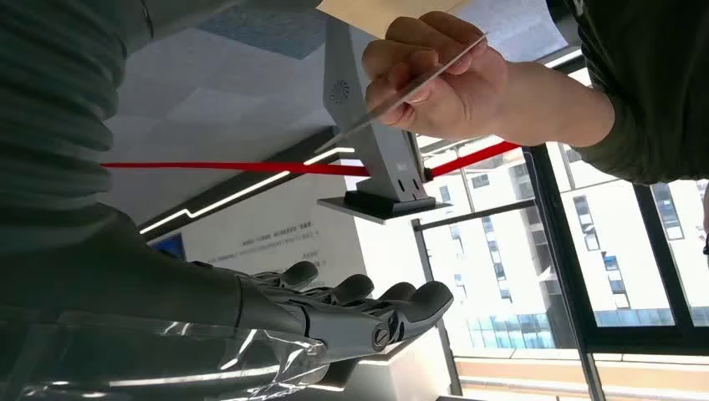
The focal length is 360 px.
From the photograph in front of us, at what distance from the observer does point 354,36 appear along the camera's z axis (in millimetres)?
1229

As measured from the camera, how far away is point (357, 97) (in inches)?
47.85

